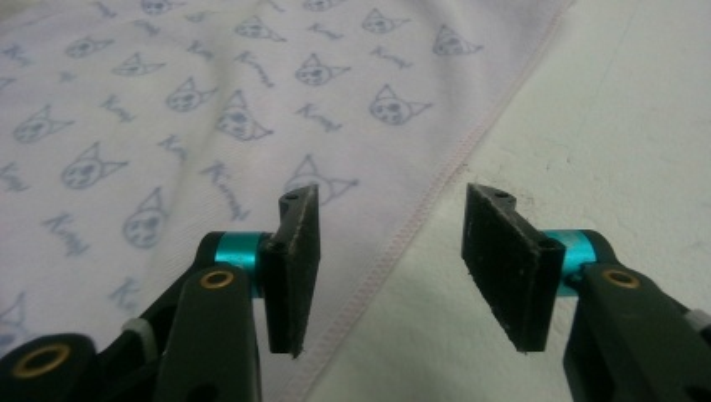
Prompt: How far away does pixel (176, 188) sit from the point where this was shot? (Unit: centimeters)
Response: 16.4

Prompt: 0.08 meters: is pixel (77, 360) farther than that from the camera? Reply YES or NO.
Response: NO

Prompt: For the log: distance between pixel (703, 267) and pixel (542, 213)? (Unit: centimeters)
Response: 5.3

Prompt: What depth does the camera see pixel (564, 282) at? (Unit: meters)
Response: 0.073

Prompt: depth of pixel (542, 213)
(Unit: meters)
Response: 0.141

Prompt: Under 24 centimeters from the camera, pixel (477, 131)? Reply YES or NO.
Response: YES

